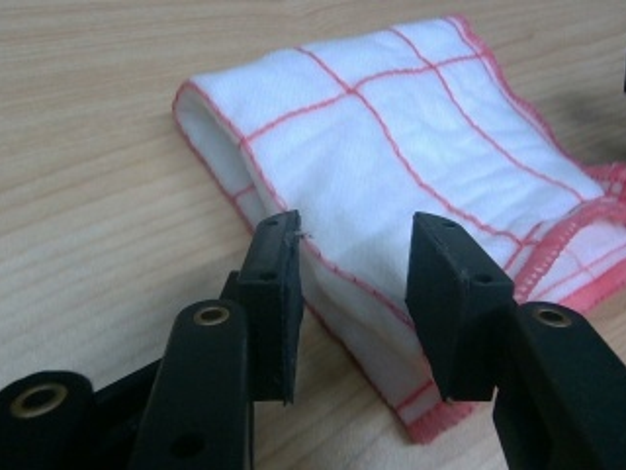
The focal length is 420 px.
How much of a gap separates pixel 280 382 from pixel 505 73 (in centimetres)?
21.6

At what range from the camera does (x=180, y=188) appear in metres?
0.14

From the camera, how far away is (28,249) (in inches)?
4.65

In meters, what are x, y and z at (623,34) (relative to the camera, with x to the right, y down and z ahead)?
(0.212, -0.137, 0.285)

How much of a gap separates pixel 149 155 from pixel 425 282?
0.10 meters

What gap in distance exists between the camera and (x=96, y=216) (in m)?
0.13

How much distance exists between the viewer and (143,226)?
130mm

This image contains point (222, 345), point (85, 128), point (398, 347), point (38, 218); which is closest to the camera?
point (222, 345)

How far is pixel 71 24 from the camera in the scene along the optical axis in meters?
0.17

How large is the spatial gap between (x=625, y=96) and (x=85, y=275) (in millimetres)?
285

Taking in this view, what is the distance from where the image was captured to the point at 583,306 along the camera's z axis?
129mm

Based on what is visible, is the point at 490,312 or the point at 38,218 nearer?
the point at 490,312

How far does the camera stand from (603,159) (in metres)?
0.20

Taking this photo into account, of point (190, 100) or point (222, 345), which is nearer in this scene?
point (222, 345)

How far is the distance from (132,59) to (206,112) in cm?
5.5

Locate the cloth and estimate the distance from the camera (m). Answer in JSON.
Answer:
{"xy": [411, 147], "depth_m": 0.138}

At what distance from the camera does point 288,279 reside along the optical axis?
0.268ft

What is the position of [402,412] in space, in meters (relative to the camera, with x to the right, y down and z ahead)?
(0.024, 0.047, 0.112)
